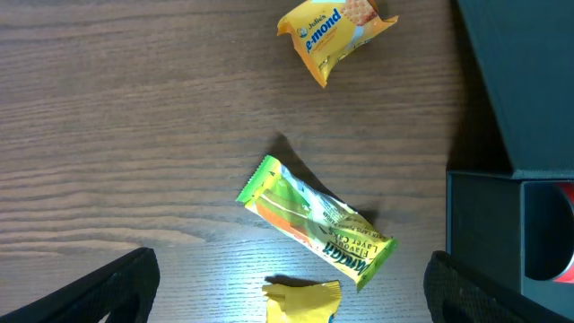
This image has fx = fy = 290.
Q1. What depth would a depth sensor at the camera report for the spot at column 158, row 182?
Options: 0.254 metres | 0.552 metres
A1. 0.254 metres

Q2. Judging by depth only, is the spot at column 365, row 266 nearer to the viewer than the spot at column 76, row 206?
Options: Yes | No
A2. Yes

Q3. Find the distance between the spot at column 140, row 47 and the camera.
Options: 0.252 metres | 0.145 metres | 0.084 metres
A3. 0.252 metres

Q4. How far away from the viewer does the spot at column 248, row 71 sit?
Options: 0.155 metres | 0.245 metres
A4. 0.245 metres

